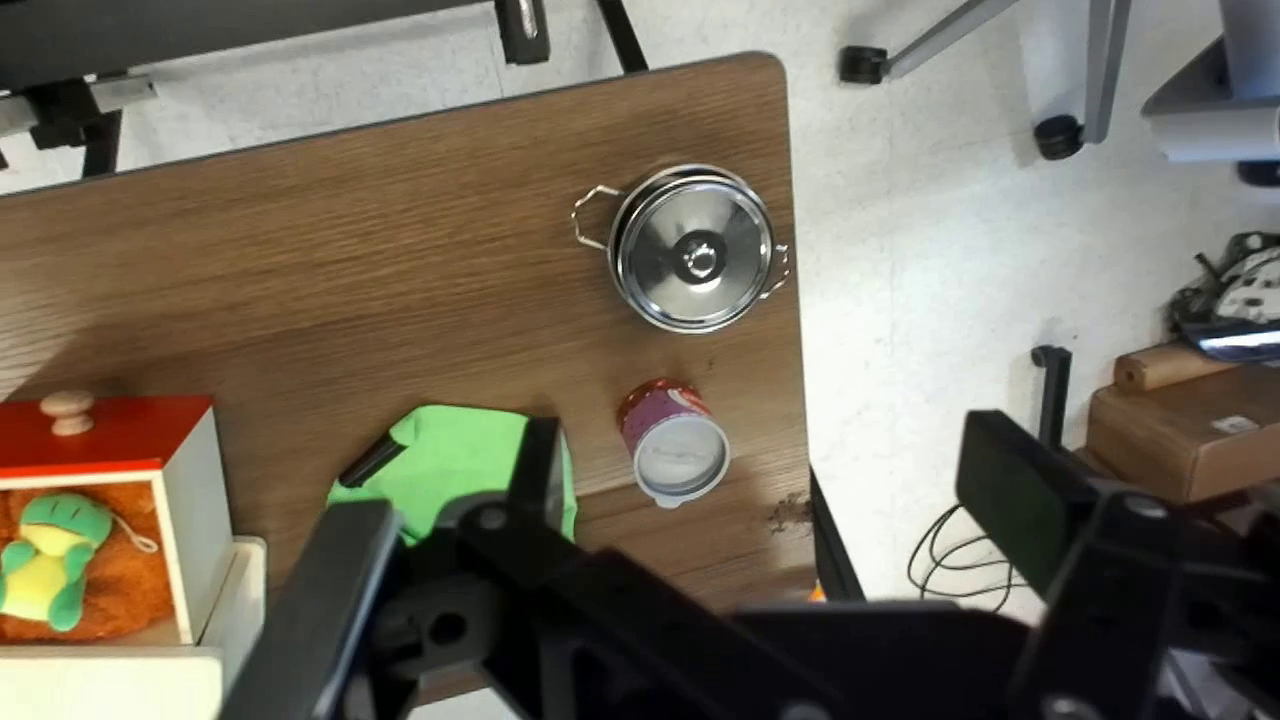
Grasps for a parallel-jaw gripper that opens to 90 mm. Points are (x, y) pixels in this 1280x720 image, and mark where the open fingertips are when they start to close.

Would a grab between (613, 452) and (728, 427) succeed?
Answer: Yes

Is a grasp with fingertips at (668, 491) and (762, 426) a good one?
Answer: No

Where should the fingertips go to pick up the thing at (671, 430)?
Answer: [[615, 460], [728, 411]]

